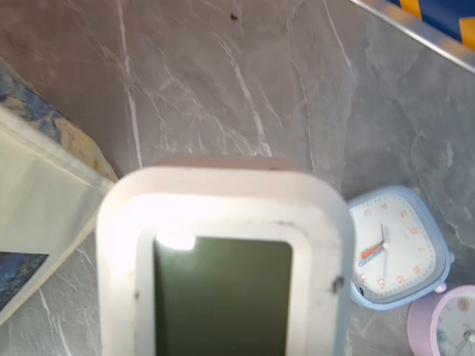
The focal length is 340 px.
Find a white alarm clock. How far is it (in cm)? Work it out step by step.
Pixel: (220, 205)
Endpoints: (100, 324), (346, 324)
Size in pixels = 346 - 100 = 246 px
Real size ≈ 4.7 cm
Depth = focal length × real size / size in pixels = 340 × 4.7 / 246 = 6.5 cm
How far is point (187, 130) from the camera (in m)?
0.352
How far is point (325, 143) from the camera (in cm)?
35.4
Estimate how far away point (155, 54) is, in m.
0.370
